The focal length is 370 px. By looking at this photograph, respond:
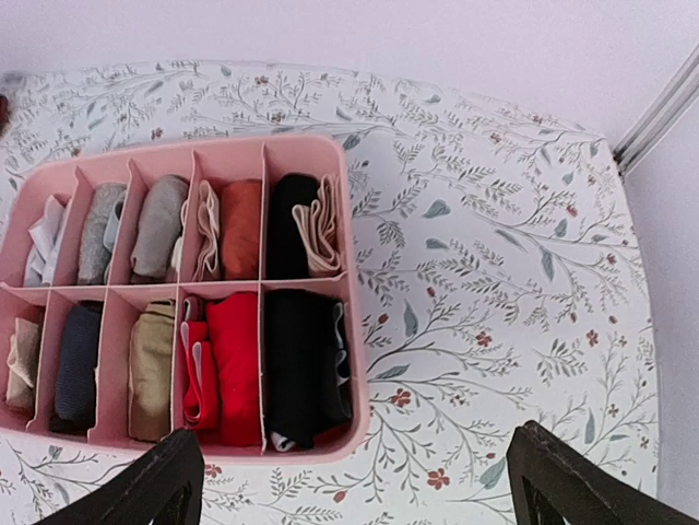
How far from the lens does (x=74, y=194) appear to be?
0.264 m

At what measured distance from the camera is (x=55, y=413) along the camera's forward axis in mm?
200

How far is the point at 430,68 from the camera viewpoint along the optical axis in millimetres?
423

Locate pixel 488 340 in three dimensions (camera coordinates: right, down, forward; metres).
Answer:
(0.122, 0.072, 0.310)

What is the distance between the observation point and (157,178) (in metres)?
0.292

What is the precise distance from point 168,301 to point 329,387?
13.8cm

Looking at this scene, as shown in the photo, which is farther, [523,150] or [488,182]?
[523,150]

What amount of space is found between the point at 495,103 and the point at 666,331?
1.239 ft

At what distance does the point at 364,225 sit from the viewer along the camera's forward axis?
34.7 centimetres

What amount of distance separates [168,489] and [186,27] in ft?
1.659

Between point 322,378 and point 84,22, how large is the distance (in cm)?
56.1

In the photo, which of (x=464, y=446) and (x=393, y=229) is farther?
(x=393, y=229)

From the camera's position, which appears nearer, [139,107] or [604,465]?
[604,465]

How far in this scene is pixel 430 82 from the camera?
1.460 feet

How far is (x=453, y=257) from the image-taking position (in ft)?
1.119

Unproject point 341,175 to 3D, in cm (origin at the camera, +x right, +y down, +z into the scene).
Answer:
(-0.7, -6.1, 26.6)

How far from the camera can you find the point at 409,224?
0.352 m

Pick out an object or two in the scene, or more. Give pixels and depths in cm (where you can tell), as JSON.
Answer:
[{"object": "beige-band brief", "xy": [301, 223]}, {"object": "black brief", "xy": [295, 366], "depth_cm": 22.9}]
